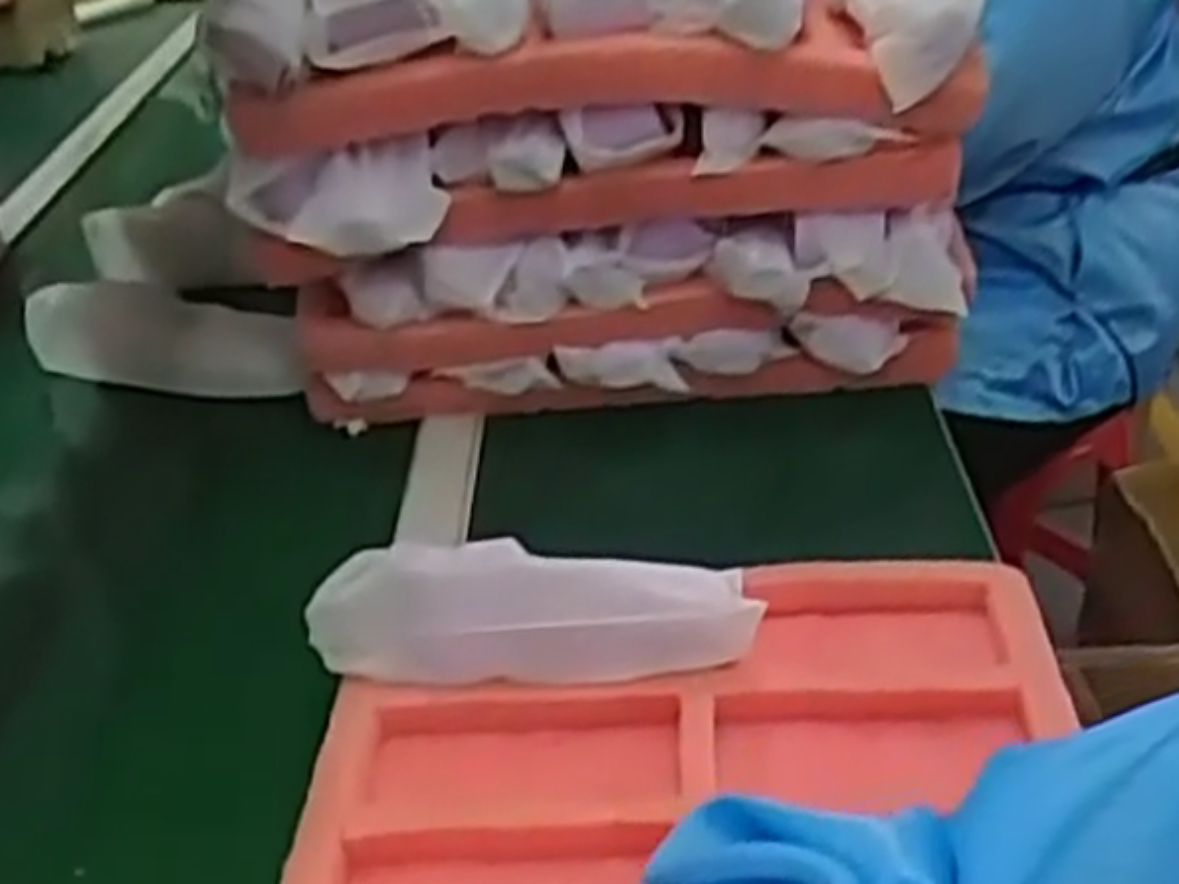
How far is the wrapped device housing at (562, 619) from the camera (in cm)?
65.2
